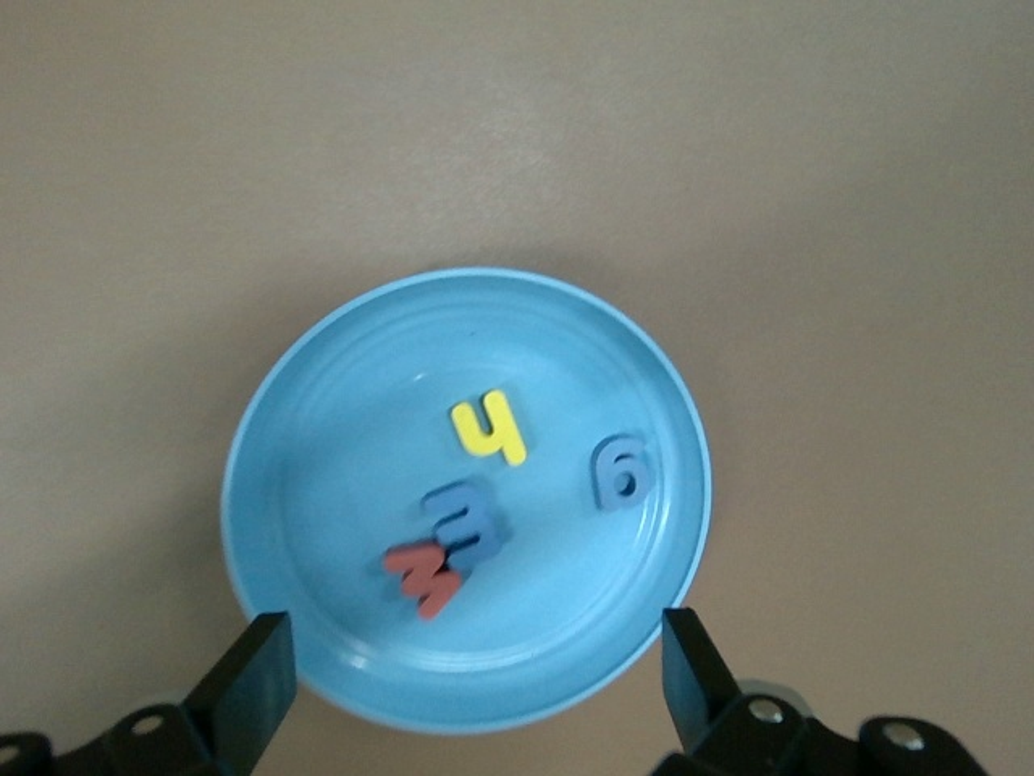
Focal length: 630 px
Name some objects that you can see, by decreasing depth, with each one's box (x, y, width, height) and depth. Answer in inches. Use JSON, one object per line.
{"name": "blue plate", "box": [223, 268, 488, 466], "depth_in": 11.0}
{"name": "blue number three", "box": [422, 482, 79, 89], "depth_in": 10.7}
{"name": "red number three", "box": [383, 542, 79, 77], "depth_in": 10.6}
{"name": "yellow number four", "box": [451, 390, 76, 76], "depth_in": 10.6}

